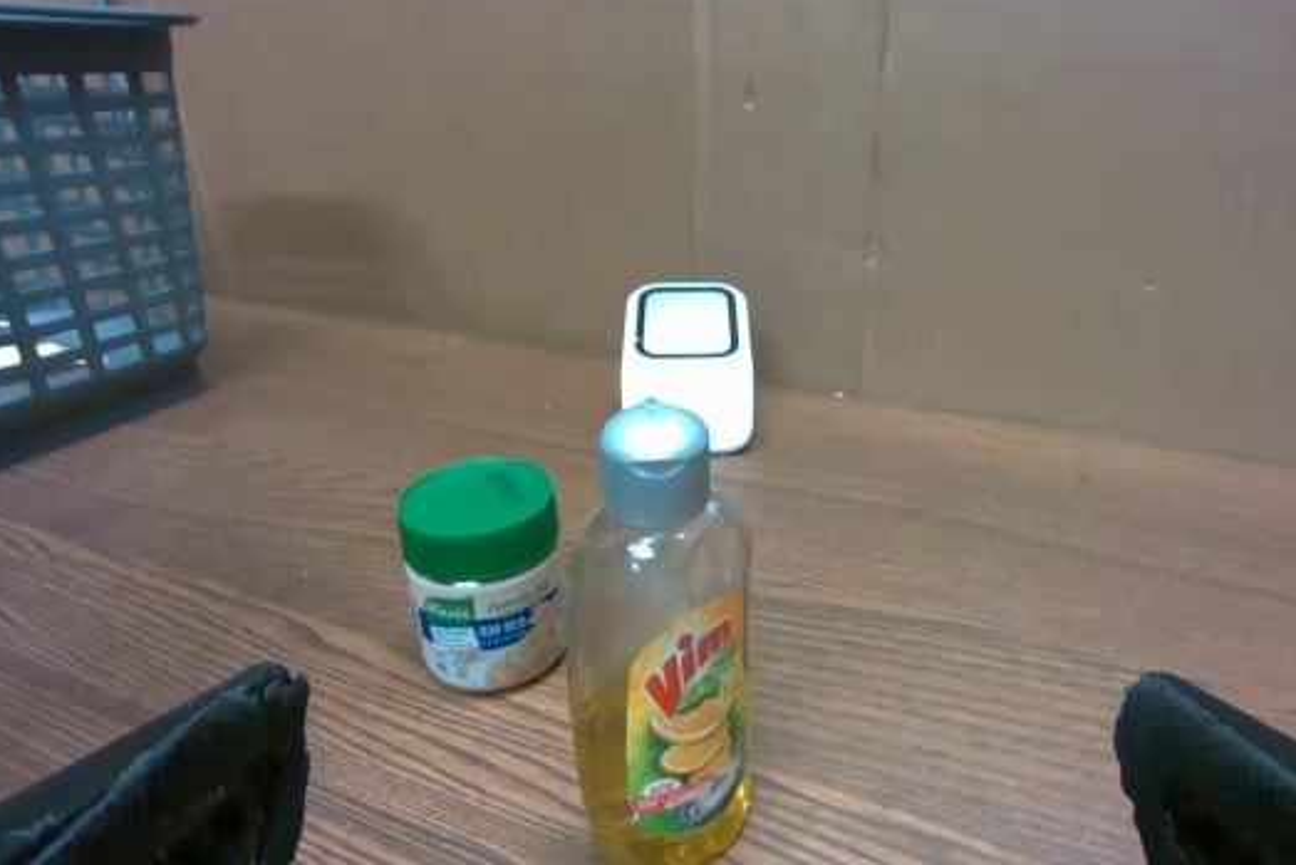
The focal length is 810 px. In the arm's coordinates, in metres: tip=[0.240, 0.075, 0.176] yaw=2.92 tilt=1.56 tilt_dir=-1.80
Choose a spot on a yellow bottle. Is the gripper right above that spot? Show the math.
Yellow bottle: pixel (657, 571)
Going straight down, the gripper lands: below the picture
Gap right in the picture ≈ -0.022 m
Gap up in the picture ≈ 0.116 m
Picture right, in the arm's axes = (cos(yaw), sin(yaw)) = (cos(2.92), sin(2.92)) = (-0.976, 0.220)
Picture up, in the arm's axes = (-sin(yaw), cos(yaw)) = (-0.220, -0.976)
Move = gap right × picture right + gap up × picture up = -0.022 × (-0.976, 0.220) + 0.116 × (-0.220, -0.976) = (-0.004, -0.118) m
Target = tip + move = (0.240, 0.075) + (-0.004, -0.118) = (0.236, -0.043) m
Length of the move = √((-0.004)² + (-0.118)²) = 0.118 m
Lined up (within 0.02 m)? 0.118 ≥ 0.02, so no
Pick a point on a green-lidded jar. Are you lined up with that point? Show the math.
Green-lidded jar: pixel (477, 509)
Going straight down, the gripper lands: below the picture
Gap right in the picture ≈ -0.108 m
Gap up in the picture ≈ 0.214 m
Picture right, in the arm's axes = (cos(yaw), sin(yaw)) = (cos(2.92), sin(2.92)) = (-0.976, 0.220)
Picture up, in the arm's axes = (-sin(yaw), cos(yaw)) = (-0.220, -0.976)
Move = gap right × picture right + gap up × picture up = -0.108 × (-0.976, 0.220) + 0.214 × (-0.220, -0.976) = (0.058, -0.233) m
Target = tip + move = (0.240, 0.075) + (0.058, -0.233) = (0.298, -0.158) m
Length of the move = √(0.058² + (-0.233)²) = 0.240 m
Lined up (within 0.02 m)? 0.240 ≥ 0.02, so no
